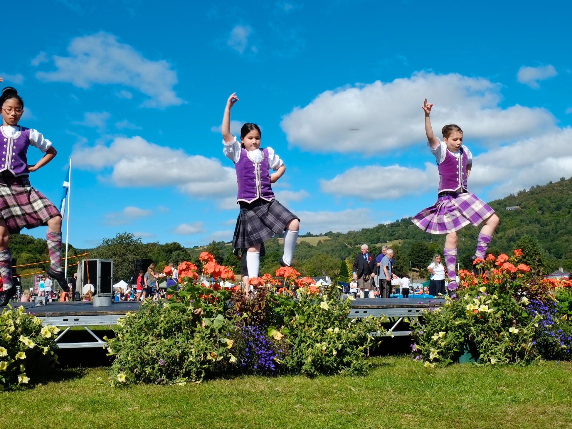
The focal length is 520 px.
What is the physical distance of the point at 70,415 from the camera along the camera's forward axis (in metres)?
3.01

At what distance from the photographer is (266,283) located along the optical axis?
435cm

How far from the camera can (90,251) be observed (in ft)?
198

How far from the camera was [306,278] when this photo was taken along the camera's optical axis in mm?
4487

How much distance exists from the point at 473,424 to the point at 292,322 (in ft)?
5.71

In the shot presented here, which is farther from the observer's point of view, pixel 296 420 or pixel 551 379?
pixel 551 379

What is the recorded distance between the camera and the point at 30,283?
952 inches

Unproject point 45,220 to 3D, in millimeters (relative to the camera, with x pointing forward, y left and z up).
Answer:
(5199, 2429, -60)

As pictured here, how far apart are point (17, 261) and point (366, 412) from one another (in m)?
64.6

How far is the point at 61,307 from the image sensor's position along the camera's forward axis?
5.51 meters

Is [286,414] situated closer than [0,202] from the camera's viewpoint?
Yes

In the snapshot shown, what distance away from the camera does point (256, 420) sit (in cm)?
289

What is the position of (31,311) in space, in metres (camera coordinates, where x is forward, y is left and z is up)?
(4.24, 2.09, -0.80)

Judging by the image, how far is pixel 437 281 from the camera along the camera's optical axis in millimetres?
8811

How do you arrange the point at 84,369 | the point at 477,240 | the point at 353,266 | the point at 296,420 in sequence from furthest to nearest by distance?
the point at 353,266 → the point at 477,240 → the point at 84,369 → the point at 296,420

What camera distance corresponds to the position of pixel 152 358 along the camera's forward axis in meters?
3.81

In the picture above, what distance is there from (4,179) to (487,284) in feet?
15.4

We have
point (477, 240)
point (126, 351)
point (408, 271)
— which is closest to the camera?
point (126, 351)

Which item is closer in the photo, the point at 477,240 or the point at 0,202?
the point at 0,202

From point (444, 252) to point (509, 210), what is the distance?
77864 millimetres

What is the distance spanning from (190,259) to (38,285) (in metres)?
14.6

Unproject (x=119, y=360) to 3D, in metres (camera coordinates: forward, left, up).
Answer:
(3.86, 1.24, -1.09)

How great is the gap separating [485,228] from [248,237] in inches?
109
